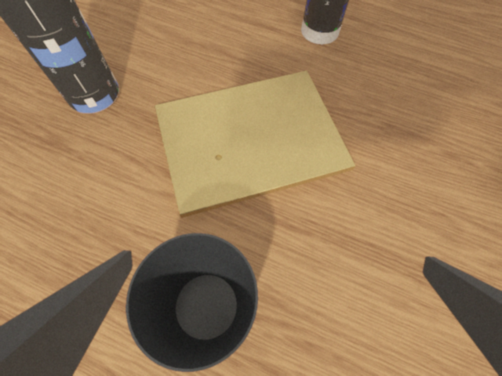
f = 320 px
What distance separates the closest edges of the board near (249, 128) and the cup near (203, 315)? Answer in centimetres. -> 4.8
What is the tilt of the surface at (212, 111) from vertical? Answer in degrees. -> 90
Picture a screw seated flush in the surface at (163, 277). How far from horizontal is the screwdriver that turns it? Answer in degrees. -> 12
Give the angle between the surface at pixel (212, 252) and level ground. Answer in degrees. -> 80
